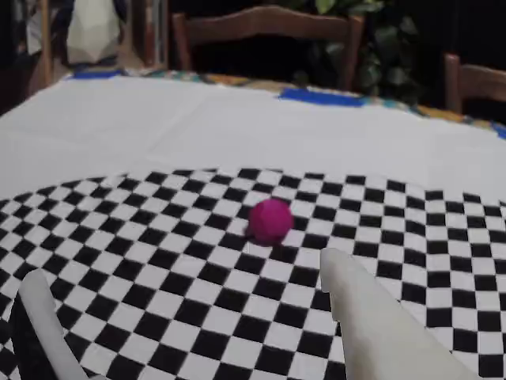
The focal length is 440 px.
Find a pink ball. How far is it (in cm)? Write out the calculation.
Pixel: (271, 219)
Endpoints: (254, 237), (286, 205)
Size in the image = sqrt((286 - 254)^2 + (237 - 205)^2) = 45 px
Real size ≈ 3.4 cm
Depth = focal length * real size / size in the image = 440 * 3.4 / 45 = 33.2 cm
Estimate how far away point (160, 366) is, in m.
0.225
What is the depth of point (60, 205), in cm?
35.1
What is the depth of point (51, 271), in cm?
28.0
